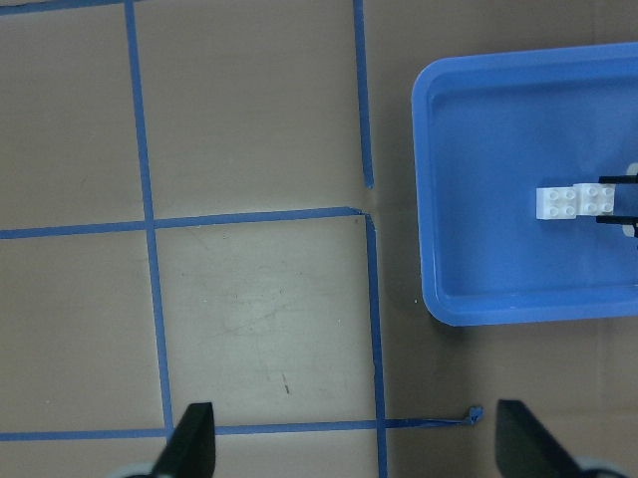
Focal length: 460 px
The gripper's remaining advance to be level with the blue tray at (424,199) is 12 inches.
In the plane at right angles to the fingers, the tool must move to align with the blue tray at (424,199) by 4 inches to the right and 3 inches up.
